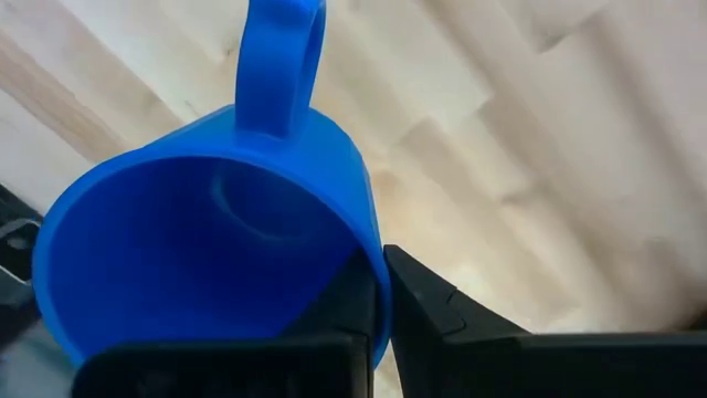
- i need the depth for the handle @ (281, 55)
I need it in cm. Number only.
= 7.9
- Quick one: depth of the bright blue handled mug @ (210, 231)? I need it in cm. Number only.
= 14.5
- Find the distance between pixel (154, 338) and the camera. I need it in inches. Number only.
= 4.3
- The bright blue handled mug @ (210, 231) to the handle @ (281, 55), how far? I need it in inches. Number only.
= 3.5
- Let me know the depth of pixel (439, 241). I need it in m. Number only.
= 0.292
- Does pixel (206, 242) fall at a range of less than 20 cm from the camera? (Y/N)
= Y.
